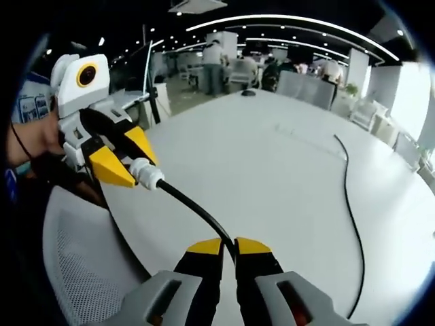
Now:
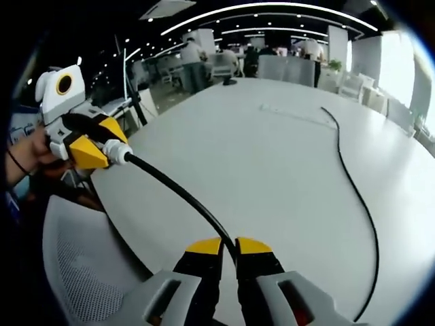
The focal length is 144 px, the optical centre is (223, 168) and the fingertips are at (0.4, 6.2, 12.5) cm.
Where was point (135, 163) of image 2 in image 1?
[163, 188]
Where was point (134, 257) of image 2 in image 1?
[133, 257]
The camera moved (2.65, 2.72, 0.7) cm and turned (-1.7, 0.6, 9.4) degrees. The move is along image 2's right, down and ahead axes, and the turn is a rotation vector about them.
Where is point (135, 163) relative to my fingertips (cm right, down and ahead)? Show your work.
In image 1: (163, 188)
Lens distortion: too large to triangulate
Depth ≈ 10.0 cm
Right of the camera ≈ -7.1 cm
Down from the camera ≈ -0.4 cm
Offset = (right, down, depth) − fingertips = (-7.1, -0.4, 10.0) − (0.4, 6.2, 12.5) = (-7.5, -6.6, -2.5) cm
Between the fingers? no
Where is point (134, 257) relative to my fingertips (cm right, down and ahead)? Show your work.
In image 1: (133, 257)
Lens distortion: too large to triangulate
Depth ≈ 19.5 cm
Right of the camera ≈ -17.0 cm
Down from the camera ≈ 16.8 cm
Offset = (right, down, depth) − fingertips = (-17.0, 16.8, 19.5) − (0.4, 6.2, 12.5) = (-17.4, 10.6, 7.0) cm
Between the fingers? no
